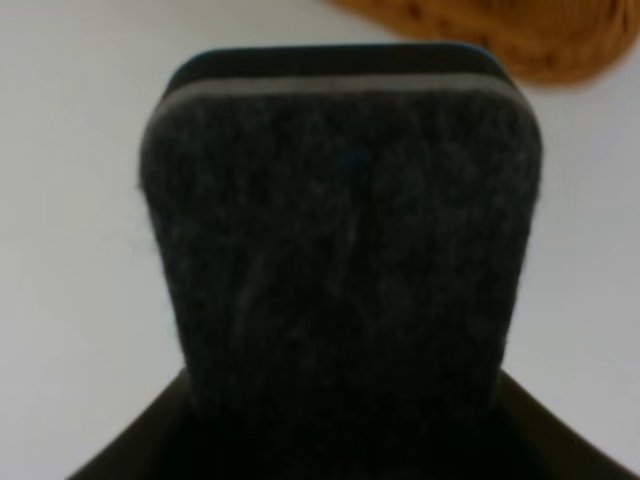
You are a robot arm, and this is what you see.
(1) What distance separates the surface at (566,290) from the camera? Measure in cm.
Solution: 30.8 centimeters
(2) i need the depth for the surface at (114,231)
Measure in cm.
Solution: 29.9 centimeters
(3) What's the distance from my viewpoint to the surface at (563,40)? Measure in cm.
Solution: 23.1 centimeters
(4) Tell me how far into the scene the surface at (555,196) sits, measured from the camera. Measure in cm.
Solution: 30.1 centimeters
